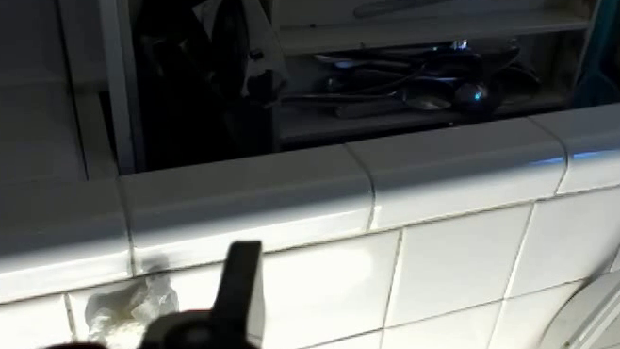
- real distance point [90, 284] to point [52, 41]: 28.7 centimeters.
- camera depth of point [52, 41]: 61.0 centimeters.
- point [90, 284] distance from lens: 41.0 centimeters.
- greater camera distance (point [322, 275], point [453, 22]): Point [453, 22].
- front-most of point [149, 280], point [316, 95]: Point [149, 280].
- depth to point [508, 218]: 51.0 centimeters.
